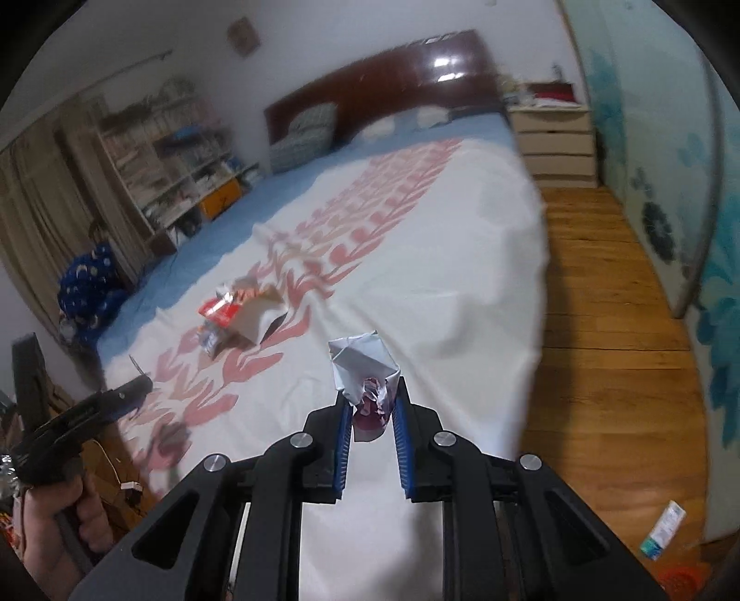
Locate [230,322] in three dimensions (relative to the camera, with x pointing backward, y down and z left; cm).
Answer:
(-32.5, 0.7, 17.3)

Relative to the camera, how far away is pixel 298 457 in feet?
0.24

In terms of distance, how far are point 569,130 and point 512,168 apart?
1112 millimetres

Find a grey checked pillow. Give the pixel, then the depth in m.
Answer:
(301, 134), 1.616 m

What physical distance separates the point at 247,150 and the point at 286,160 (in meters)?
1.01

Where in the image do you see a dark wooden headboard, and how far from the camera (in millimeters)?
(393, 79), 1376 millimeters

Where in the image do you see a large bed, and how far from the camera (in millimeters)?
[463, 259], 302 millimeters

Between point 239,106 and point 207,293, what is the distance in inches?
95.73

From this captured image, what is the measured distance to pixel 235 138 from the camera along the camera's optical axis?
85.62 inches

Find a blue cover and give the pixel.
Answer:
(290, 183)

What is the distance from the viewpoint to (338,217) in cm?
64.1

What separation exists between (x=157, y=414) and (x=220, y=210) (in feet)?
7.20

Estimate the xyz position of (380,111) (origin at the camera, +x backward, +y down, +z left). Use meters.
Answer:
(-1.537, -1.368, -0.073)

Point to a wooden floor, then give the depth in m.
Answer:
[611,296], 0.712 m

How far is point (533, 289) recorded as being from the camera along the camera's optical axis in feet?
0.92

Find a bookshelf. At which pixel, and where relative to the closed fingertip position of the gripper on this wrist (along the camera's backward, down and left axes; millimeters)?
[171, 157], offset (-1586, -1405, 1705)

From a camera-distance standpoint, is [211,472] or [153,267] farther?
[153,267]

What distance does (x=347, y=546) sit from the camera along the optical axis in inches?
5.18

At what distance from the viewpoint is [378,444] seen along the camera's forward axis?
0.18 metres

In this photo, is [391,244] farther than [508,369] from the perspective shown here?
Yes

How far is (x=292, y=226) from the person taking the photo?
73.2cm

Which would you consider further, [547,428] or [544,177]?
[544,177]

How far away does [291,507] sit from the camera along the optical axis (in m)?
0.06
